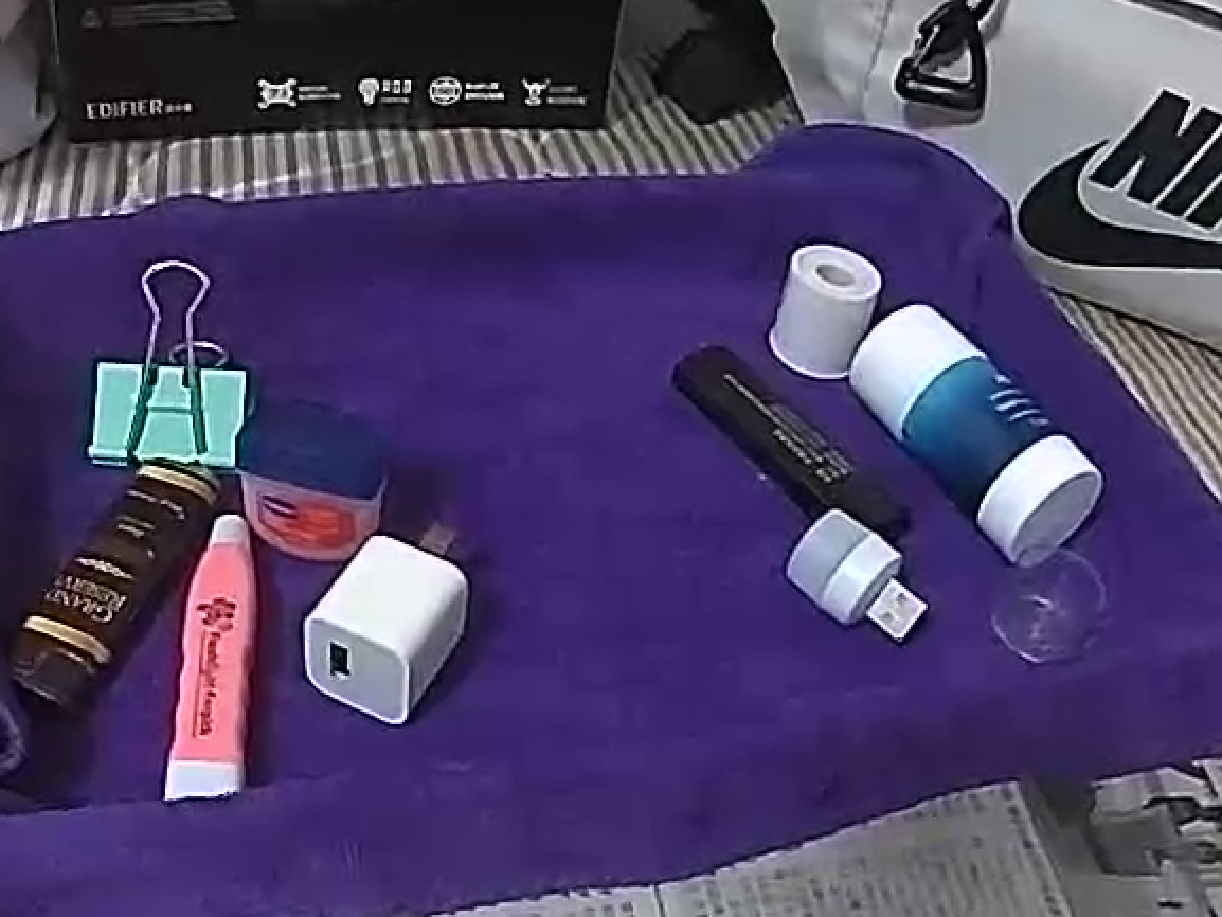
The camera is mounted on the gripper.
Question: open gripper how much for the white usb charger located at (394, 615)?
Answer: 3.1 cm.

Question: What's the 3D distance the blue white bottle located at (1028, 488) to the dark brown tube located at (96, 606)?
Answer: 23.7 cm.

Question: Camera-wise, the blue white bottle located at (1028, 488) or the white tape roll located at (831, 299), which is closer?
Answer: The blue white bottle.

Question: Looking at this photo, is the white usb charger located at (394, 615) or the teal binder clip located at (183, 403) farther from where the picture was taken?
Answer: The teal binder clip.

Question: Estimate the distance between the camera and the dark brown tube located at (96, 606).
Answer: 29.9 cm.

